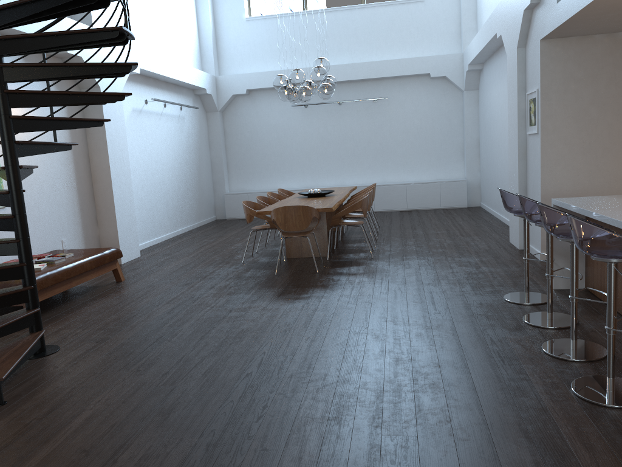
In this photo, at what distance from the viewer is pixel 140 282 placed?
6.64 m

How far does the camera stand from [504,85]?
8.98m

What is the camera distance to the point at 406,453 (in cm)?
254

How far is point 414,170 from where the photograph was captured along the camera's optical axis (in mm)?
12477

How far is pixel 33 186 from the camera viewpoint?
6542 millimetres

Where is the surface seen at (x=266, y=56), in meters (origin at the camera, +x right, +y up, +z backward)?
(-1.03, 4.12, -12.59)

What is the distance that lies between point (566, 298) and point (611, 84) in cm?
272

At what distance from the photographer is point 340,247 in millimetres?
8087

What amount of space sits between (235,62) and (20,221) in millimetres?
9464

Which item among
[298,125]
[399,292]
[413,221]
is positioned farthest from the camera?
[298,125]

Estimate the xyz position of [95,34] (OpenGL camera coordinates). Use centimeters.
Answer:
(-156, 144, -391)

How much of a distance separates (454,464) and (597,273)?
9.96 ft

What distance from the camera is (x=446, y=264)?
6.50 m

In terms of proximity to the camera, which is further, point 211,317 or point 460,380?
point 211,317

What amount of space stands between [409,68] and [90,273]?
27.7 feet

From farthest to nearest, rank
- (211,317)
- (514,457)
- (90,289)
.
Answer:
(90,289) > (211,317) > (514,457)

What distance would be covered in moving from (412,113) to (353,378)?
981cm

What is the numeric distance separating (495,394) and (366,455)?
953 millimetres

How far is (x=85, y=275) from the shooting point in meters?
6.05

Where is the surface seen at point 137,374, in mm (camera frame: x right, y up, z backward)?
(-1197, -975, -3719)

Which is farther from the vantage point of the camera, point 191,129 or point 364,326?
point 191,129

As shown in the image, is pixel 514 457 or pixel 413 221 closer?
pixel 514 457

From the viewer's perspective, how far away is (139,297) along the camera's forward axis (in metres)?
5.91
